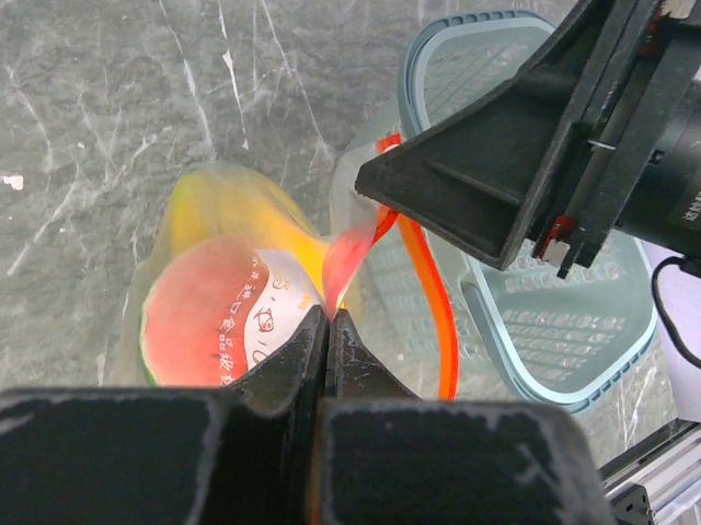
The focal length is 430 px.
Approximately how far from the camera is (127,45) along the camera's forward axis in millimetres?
362

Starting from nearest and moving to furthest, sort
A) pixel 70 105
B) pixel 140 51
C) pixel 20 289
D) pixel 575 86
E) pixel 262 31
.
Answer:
pixel 575 86 < pixel 20 289 < pixel 70 105 < pixel 140 51 < pixel 262 31

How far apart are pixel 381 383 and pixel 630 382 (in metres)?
0.69

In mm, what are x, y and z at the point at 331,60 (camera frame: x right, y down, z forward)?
(-19, -218, 454)

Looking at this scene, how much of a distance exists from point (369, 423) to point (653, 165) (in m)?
0.15

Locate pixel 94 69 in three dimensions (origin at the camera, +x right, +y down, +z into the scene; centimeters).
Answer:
(-20.9, -16.1, 34.8)

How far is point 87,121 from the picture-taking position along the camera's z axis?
0.34m

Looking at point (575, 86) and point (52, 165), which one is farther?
point (52, 165)

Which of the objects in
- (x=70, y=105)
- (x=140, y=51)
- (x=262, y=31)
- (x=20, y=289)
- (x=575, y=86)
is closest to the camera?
(x=575, y=86)

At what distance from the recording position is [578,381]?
1.041 ft

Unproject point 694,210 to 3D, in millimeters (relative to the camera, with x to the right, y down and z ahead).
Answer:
(111, -18, 136)

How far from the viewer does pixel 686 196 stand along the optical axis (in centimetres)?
13.5

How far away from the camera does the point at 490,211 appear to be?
159mm

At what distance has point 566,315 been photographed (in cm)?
41.8

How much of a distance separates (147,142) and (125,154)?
0.02 m

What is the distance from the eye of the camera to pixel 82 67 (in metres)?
0.34

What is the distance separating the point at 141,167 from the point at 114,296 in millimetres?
109

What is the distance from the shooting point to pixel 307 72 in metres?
0.44

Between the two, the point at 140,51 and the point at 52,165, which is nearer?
the point at 52,165

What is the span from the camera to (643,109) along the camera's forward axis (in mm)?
129

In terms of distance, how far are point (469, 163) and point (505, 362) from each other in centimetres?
17.3

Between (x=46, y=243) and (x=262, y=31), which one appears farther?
(x=262, y=31)

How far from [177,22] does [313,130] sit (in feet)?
0.51
